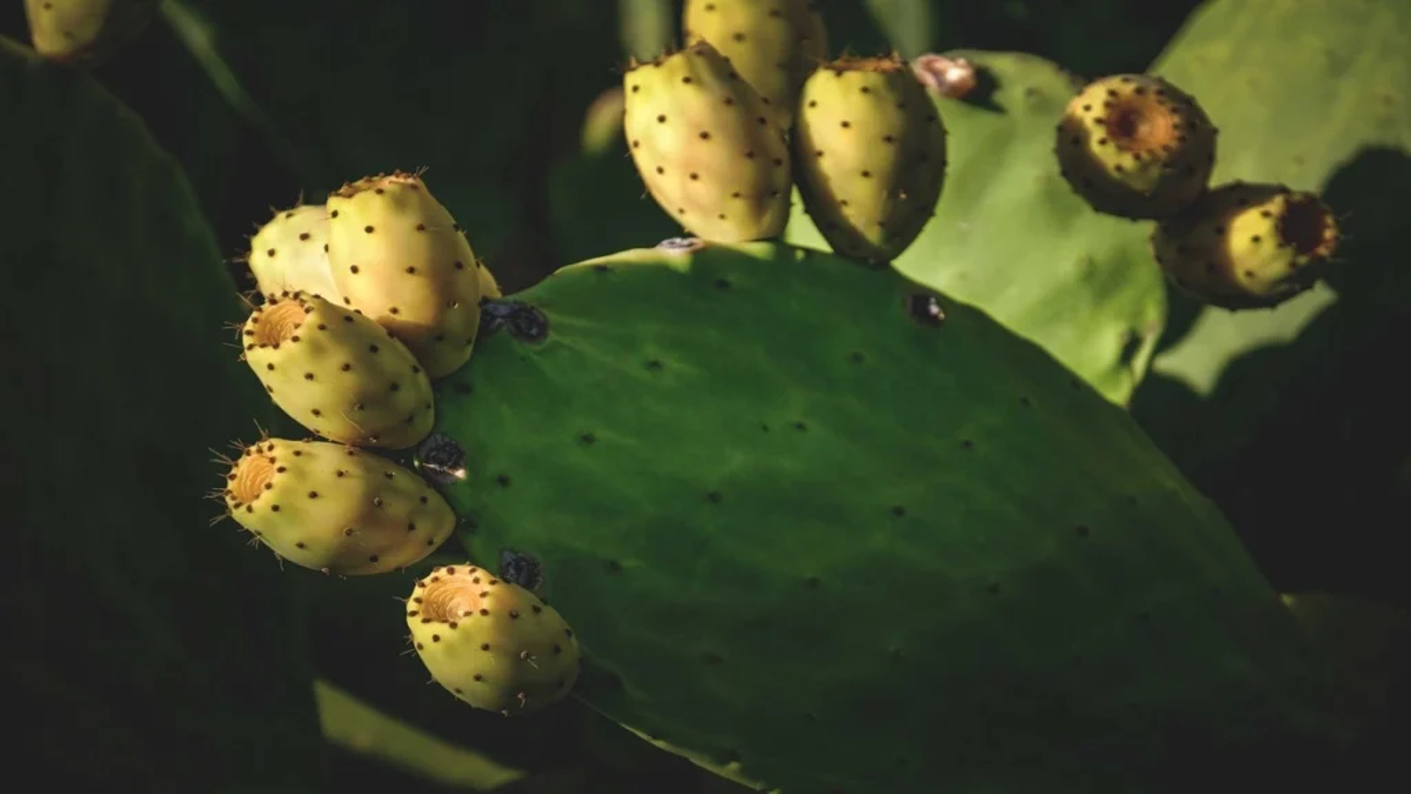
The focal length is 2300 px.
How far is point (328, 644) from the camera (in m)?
0.960
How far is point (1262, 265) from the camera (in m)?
0.780
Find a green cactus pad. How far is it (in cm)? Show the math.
Position in the image: (1032, 232)
Opposite edges: (947, 54), (1133, 388)
Apparent size = sqrt((1133 - 947)^2 + (388 - 54)^2) = 382 px
Real size ≈ 14.7 cm
Depth = focal length * real size / apparent size = 2300 * 14.7 / 382 = 88.5 cm
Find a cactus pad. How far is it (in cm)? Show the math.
Position in the image: (857, 530)
Opposite edges: (448, 382), (1308, 714)
Apparent size = sqrt((1308 - 448)^2 + (714 - 382)^2) = 922 px
Real size ≈ 29.1 cm
Depth = focal length * real size / apparent size = 2300 * 29.1 / 922 = 72.6 cm
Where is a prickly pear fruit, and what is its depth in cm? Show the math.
Position in the image: (335, 506)
Opposite edges: (228, 480), (451, 534)
Apparent size = sqrt((451 - 228)^2 + (534 - 480)^2) = 229 px
Real size ≈ 6.6 cm
Depth = focal length * real size / apparent size = 2300 * 6.6 / 229 = 66.3 cm
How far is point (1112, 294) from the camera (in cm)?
87.8
